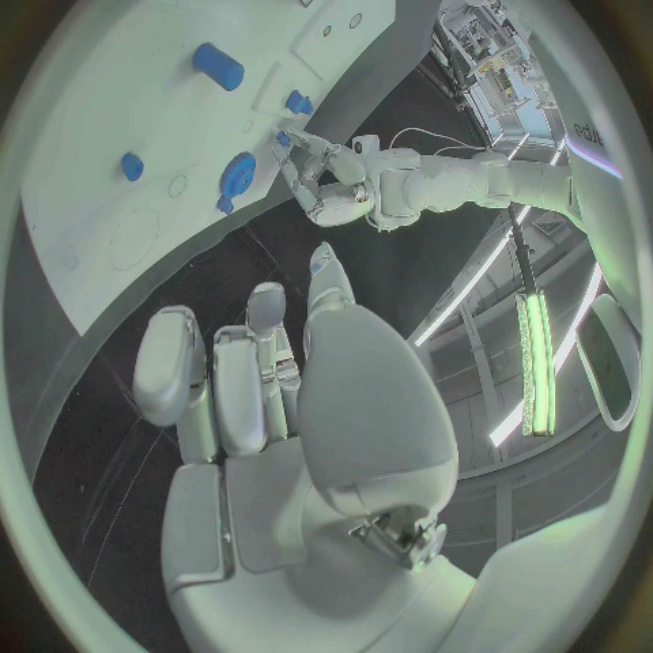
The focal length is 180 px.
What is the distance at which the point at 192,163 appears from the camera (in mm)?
139

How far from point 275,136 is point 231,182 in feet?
0.33

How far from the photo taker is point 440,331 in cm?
262.2

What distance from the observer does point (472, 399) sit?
1.82 m

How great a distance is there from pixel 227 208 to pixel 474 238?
1330mm

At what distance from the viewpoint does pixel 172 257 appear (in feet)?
0.71

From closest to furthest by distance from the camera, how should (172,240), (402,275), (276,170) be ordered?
1. (172,240)
2. (276,170)
3. (402,275)

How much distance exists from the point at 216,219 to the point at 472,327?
2.74 metres

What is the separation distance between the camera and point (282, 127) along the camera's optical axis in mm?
222

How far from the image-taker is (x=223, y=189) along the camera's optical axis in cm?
20.8

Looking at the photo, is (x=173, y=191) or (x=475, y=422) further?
(x=475, y=422)

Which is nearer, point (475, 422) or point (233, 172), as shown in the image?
point (233, 172)

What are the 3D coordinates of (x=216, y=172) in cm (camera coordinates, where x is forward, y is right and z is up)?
(18.4, -13.3, 15.9)

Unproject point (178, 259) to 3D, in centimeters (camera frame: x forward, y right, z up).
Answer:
(23.9, -22.7, 8.6)

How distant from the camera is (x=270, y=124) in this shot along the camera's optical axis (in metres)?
0.19

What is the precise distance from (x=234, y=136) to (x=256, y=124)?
35mm

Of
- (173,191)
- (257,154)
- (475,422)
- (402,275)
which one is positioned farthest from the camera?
(475,422)

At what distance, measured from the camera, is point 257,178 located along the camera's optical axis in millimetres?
298

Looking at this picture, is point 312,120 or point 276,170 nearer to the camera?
point 312,120

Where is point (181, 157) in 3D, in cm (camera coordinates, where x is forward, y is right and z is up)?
(11.9, -13.3, 13.0)

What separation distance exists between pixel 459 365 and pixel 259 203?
9.335 feet

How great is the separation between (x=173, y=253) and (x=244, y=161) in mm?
149

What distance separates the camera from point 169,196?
0.14 m
